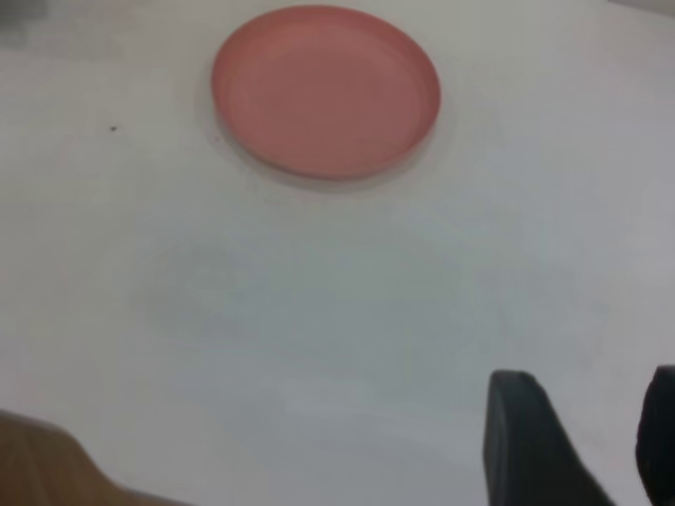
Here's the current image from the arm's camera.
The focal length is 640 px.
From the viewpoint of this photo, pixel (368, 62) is 60.8 centimeters away.
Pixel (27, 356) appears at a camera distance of 43.6 centimeters.
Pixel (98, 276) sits 47.1 centimeters from the camera.
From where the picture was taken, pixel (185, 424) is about 42.1 centimeters away.
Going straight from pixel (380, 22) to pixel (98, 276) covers 35.8 centimeters.
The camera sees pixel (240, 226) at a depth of 50.4 centimeters.
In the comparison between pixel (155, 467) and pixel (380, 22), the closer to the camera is pixel (155, 467).
